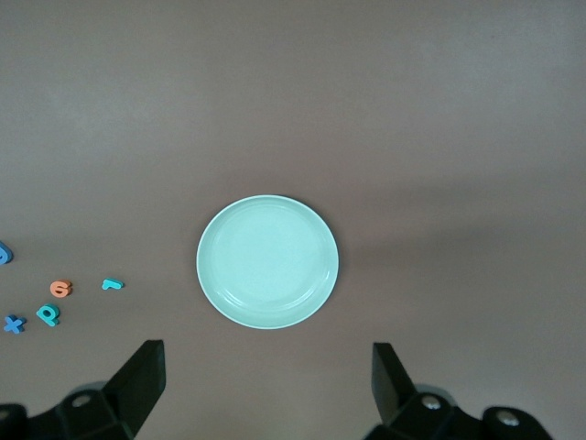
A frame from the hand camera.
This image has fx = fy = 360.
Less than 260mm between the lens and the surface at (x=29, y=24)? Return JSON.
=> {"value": false}
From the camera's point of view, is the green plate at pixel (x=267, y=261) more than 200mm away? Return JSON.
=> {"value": true}
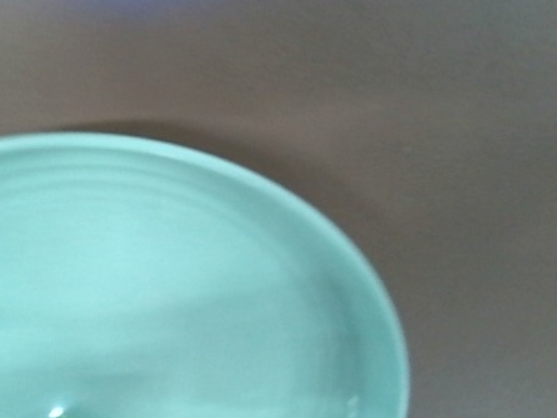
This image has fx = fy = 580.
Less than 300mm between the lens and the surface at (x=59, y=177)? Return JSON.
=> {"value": true}
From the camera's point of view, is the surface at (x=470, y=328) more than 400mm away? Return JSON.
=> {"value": false}
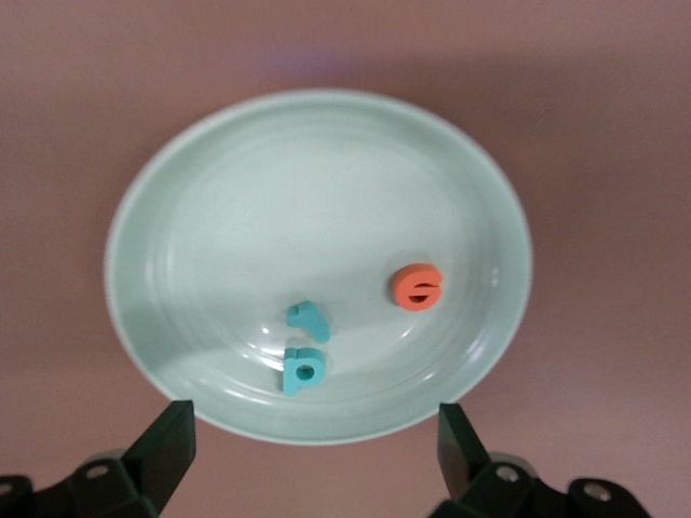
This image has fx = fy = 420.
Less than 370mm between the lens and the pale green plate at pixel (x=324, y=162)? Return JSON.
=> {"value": true}
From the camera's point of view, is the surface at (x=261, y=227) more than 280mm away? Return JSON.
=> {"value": false}
